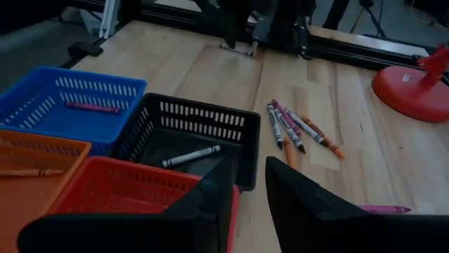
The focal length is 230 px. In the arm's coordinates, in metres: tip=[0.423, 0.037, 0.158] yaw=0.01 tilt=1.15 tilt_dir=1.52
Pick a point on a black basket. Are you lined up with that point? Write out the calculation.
Black basket: at (200, 123)
Spot straight below the gripper: below the image
Error right in the image ≈ -0.030 m
Error up in the image ≈ 0.162 m
Image right, in the arm's axes = (cos(yaw), sin(yaw)) = (cos(0.01), sin(0.01)) = (1.000, 0.010)
Image up, in the arm's axes = (-sin(yaw), cos(yaw)) = (-0.010, 1.000)
Move = error right × image right + error up × image up = -0.030 × (1.000, 0.010) + 0.162 × (-0.010, 1.000) = (-0.032, 0.162) m
New position = tip + move = (0.423, 0.037) + (-0.032, 0.162) = (0.391, 0.199) m
Distance to move = √((-0.032)² + 0.162²) = 0.165 m
Lined up (within 0.02 m)? 0.165 ≥ 0.02, so no
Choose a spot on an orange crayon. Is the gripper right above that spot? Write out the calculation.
Orange crayon: at (28, 171)
Spot straight below the gripper: below the image
Error right in the image ≈ -0.216 m
Error up in the image ≈ 0.080 m
Image right, in the arm's axes = (cos(yaw), sin(yaw)) = (cos(0.01), sin(0.01)) = (1.000, 0.010)
Image up, in the arm's axes = (-sin(yaw), cos(yaw)) = (-0.010, 1.000)
Move = error right × image right + error up × image up = -0.216 × (1.000, 0.010) + 0.080 × (-0.010, 1.000) = (-0.217, 0.078) m
New position = tip + move = (0.423, 0.037) + (-0.217, 0.078) = (0.206, 0.115) m
Distance to move = √((-0.217)² + 0.078²) = 0.231 m
Lined up (within 0.02 m)? 0.231 ≥ 0.02, so no
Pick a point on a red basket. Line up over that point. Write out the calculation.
Red basket: at (116, 184)
Spot straight below the gripper: below the image
Error right in the image ≈ -0.112 m
Error up in the image ≈ 0.065 m
Image right, in the arm's axes = (cos(yaw), sin(yaw)) = (cos(0.01), sin(0.01)) = (1.000, 0.010)
Image up, in the arm's axes = (-sin(yaw), cos(yaw)) = (-0.010, 1.000)
Move = error right × image right + error up × image up = -0.112 × (1.000, 0.010) + 0.065 × (-0.010, 1.000) = (-0.113, 0.064) m
New position = tip + move = (0.423, 0.037) + (-0.113, 0.064) = (0.310, 0.101) m
Distance to move = √((-0.113)² + 0.064²) = 0.130 m
Lined up already (within 0.02 m)? 0.130 ≥ 0.02, so no
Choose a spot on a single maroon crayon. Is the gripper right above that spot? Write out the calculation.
Single maroon crayon: at (92, 107)
Spot straight below the gripper: below the image
Error right in the image ≈ -0.191 m
Error up in the image ≈ 0.194 m
Image right, in the arm's axes = (cos(yaw), sin(yaw)) = (cos(0.01), sin(0.01)) = (1.000, 0.010)
Image up, in the arm's axes = (-sin(yaw), cos(yaw)) = (-0.010, 1.000)
Move = error right × image right + error up × image up = -0.191 × (1.000, 0.010) + 0.194 × (-0.010, 1.000) = (-0.193, 0.192) m
New position = tip + move = (0.423, 0.037) + (-0.193, 0.192) = (0.230, 0.229) m
Distance to move = √((-0.193)² + 0.192²) = 0.272 m
Lined up (within 0.02 m)? 0.272 ≥ 0.02, so no
